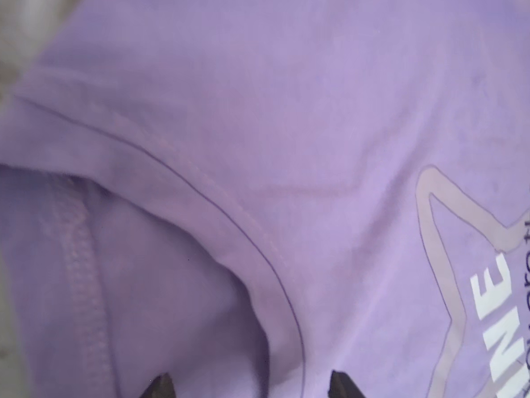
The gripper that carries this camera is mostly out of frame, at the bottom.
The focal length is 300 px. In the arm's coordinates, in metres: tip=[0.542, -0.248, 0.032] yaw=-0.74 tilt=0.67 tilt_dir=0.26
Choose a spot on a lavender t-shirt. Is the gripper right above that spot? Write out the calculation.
Lavender t-shirt: at (319, 157)
Spot straight below the gripper: (237, 380)
Offset right in the picture ≈ 0.034 m
Offset up in the picture ≈ 0.077 m
Picture right, in the arm's axes = (cos(yaw), sin(yaw)) = (cos(-0.74), sin(-0.74)) = (0.738, -0.674)
Picture up, in the arm's axes = (-sin(yaw), cos(yaw)) = (0.674, 0.738)
Move = offset right · picture right + offset up · picture up = 0.034 · (0.738, -0.674) + 0.077 · (0.674, 0.738) = (0.077, 0.034) m
Target = tip + move = (0.542, -0.248) + (0.077, 0.034) = (0.619, -0.214) m
Length of the move = √(0.077² + 0.034²) = 0.084 m
Lined up (within 0.02 m)? 0.084 ≥ 0.02, so no
